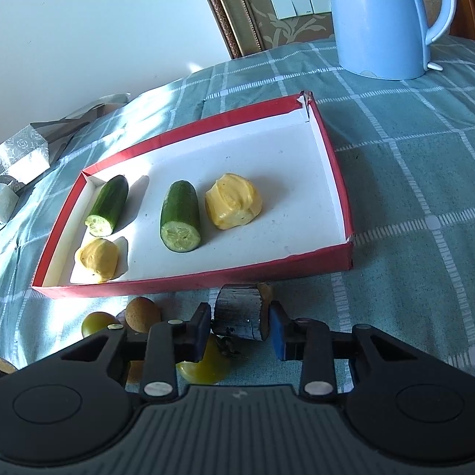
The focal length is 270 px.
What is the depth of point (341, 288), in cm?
17.3
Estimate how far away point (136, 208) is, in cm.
28.5
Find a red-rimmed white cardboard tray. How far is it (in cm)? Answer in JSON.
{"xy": [274, 142], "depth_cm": 27.0}
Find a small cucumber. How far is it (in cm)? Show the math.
Position in the image: (179, 216)
Edges: (160, 217), (199, 215)
Size in the image = √((199 - 160)² + (217 - 215)²) = 39 px
Actual size ≈ 3.2 cm
Depth = focal length × actual size / size in the image = 270 × 3.2 / 39 = 22.2 cm
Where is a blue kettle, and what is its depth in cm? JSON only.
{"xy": [382, 38], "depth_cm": 25.5}
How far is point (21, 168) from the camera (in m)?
0.475
